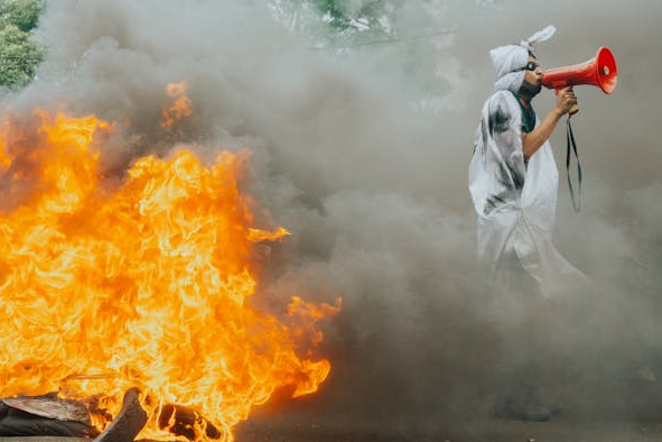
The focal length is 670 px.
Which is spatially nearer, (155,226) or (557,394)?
(155,226)

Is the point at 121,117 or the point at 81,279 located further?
the point at 121,117

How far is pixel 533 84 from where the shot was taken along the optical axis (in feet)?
23.3

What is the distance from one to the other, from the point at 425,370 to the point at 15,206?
4.25 metres

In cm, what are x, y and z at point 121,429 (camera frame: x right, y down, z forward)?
(-121, 120, 386)

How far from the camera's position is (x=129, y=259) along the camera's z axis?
208 inches

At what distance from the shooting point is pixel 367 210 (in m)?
7.69

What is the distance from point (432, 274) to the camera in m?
7.15

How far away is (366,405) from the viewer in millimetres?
6963

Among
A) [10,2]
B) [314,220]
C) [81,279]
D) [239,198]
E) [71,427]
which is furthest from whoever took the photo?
[10,2]

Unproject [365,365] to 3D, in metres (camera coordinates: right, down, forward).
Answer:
(0.36, 1.48, 6.90)

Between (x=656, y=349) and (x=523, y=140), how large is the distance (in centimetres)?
286

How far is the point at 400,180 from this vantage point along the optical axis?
8.58 m

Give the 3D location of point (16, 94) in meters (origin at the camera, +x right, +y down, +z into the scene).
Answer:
(-3.28, -1.31, 6.96)

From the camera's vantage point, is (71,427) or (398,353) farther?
(398,353)

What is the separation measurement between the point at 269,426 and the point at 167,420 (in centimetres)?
230

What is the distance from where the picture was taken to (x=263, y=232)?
634 cm

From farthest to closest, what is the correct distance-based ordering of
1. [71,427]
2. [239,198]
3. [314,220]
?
[314,220] → [239,198] → [71,427]

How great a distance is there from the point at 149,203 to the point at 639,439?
4776mm

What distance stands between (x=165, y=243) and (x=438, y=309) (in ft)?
10.0

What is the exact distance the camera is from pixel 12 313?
4.81m

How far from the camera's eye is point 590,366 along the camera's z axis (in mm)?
7061

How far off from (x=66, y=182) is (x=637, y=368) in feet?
20.5
